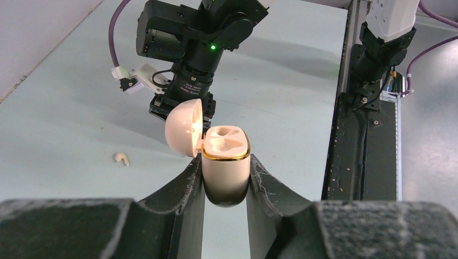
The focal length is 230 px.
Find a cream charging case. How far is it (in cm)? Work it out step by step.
Pixel: (223, 145)
Endpoints: (180, 104), (246, 192)
Apparent size = √((246 - 180)² + (192 - 104)²) = 110 px
Physical size ≈ 5.0 cm
Depth = focal length × physical size / apparent size = 230 × 5.0 / 110 = 10.5 cm
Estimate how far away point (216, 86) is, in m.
0.54
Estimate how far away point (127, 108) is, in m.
0.51
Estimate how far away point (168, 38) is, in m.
0.30
